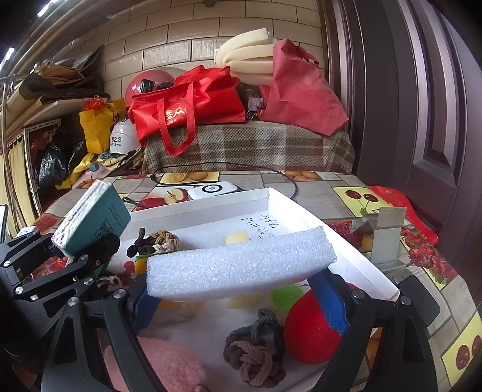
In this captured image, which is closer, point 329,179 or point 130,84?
point 329,179

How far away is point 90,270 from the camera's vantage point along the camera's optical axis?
0.095 metres

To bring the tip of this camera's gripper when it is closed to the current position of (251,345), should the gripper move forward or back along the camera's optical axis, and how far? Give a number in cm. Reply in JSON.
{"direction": "back", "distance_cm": 3.3}

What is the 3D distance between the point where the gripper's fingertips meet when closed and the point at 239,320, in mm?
67

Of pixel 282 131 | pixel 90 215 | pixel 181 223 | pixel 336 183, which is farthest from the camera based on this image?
pixel 282 131

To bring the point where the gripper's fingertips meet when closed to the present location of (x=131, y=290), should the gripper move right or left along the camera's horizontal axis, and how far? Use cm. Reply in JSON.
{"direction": "left", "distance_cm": 5.2}

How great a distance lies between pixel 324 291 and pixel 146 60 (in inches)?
43.60

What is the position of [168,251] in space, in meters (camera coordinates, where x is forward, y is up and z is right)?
(0.188, -0.051, -0.077)

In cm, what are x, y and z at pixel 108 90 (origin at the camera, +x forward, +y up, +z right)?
(70.4, 63.8, -72.8)

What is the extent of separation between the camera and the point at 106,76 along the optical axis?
0.659 metres

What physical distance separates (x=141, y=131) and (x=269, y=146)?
1.403ft

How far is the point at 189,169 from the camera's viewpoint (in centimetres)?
60.7

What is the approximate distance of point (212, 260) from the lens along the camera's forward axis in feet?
0.255

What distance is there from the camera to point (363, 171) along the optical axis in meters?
0.553

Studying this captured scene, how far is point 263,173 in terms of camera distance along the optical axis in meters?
0.469

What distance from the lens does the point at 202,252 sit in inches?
3.17

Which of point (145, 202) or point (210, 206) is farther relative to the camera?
point (145, 202)

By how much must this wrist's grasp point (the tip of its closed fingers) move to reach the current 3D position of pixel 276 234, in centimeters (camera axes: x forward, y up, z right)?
(12.1, -0.4, 5.0)

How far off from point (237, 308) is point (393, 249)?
0.218m

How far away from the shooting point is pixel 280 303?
134 mm

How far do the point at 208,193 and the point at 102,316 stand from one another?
303 millimetres

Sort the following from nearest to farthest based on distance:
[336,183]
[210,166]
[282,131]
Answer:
[336,183] → [282,131] → [210,166]

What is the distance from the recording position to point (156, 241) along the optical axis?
0.664 ft

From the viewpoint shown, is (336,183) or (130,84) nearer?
(336,183)

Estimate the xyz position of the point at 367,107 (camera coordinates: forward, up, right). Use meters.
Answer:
(0.452, 0.327, 0.430)

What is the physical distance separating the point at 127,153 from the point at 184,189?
0.444 meters
